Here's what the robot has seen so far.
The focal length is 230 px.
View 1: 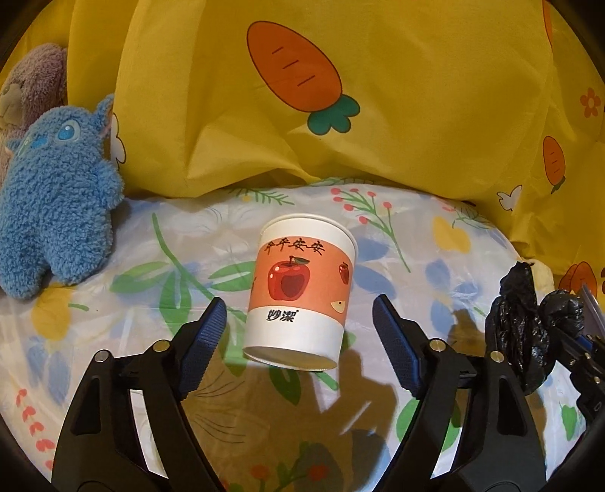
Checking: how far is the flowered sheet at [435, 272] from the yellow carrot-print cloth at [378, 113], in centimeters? 19.5
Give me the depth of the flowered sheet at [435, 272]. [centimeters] 21.4
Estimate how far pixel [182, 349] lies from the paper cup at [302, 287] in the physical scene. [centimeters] 6.5
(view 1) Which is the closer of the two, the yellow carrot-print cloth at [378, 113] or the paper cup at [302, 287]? paper cup
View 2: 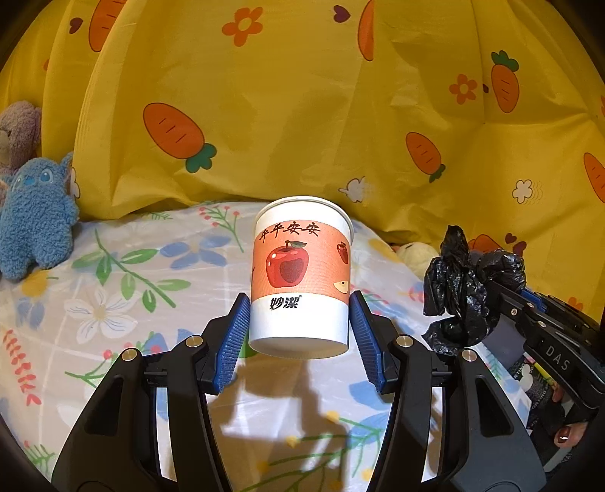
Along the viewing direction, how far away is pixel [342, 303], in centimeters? 10.9
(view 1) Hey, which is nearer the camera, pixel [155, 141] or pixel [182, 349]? pixel [182, 349]
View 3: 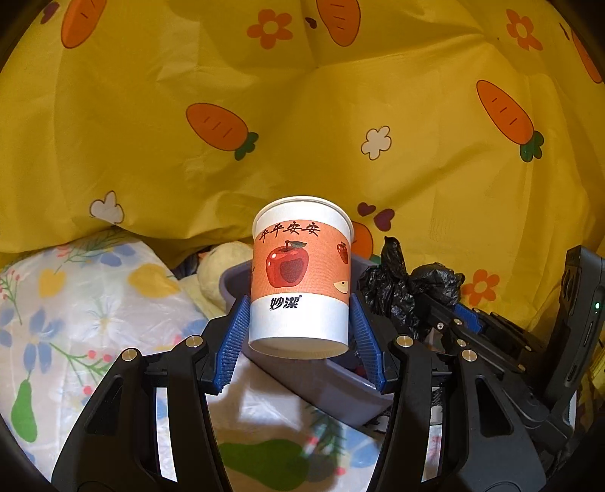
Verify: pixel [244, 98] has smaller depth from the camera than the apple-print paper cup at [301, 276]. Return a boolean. False
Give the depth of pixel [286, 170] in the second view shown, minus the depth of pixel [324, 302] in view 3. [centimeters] 29.8
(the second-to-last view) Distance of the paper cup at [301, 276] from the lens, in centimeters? 10.9
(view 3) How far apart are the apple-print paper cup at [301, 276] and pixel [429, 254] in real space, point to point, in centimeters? 40.0
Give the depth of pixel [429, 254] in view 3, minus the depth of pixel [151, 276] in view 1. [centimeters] 24.8
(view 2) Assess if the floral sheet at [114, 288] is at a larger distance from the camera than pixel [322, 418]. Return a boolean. True
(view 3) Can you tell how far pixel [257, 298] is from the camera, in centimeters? 10.5
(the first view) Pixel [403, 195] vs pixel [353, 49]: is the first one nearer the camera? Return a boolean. False
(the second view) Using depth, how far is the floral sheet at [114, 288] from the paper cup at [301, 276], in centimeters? 26.0
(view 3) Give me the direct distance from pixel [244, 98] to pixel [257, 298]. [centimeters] 40.8
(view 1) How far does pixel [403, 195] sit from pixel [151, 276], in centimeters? 30.2
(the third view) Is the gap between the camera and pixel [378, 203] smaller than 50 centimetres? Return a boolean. True
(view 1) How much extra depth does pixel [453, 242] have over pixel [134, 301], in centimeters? 10.0
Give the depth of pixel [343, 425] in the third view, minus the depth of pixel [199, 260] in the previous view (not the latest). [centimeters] -12.5
